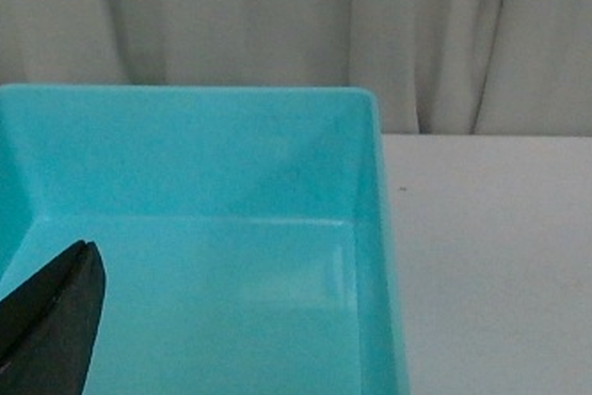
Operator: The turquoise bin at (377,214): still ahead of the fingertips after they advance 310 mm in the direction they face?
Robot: No.
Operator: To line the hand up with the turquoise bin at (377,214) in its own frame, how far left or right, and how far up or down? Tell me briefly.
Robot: Move 22 mm right and 153 mm down.
